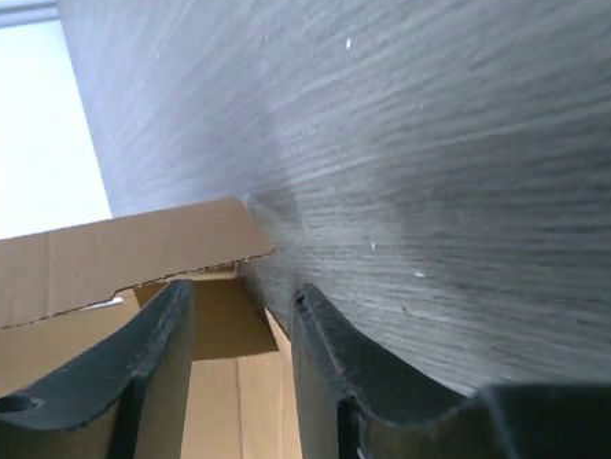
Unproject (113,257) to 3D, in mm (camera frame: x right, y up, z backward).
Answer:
(-66, -10, -200)

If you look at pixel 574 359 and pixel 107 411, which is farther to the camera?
pixel 574 359

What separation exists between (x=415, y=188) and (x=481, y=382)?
0.050 m

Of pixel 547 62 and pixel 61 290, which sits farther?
pixel 61 290

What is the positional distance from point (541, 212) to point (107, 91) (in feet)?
1.633

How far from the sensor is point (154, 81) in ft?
1.204

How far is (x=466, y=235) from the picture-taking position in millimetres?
138

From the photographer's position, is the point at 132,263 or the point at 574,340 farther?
the point at 132,263

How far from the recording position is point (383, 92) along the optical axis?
15.2 centimetres

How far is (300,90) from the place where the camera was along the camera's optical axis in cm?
19.2

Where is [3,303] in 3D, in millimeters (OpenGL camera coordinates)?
(-93, -23, -174)

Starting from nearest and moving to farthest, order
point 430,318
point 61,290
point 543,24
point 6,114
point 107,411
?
point 107,411
point 543,24
point 430,318
point 61,290
point 6,114

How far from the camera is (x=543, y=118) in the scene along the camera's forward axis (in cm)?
11.0

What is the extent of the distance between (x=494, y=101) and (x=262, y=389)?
229 millimetres

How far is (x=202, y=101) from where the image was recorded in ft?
0.941

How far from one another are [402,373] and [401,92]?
0.079 meters

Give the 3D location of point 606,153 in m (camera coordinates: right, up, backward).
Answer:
(0.049, 0.013, -0.101)

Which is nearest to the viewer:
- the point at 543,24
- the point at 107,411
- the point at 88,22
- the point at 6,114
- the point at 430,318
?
the point at 107,411

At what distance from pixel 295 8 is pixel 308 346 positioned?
115mm

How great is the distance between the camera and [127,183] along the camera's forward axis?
0.583 metres

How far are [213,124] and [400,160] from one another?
0.489 feet

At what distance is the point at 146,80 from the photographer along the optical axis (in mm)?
387

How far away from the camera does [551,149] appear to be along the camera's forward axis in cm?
11.0
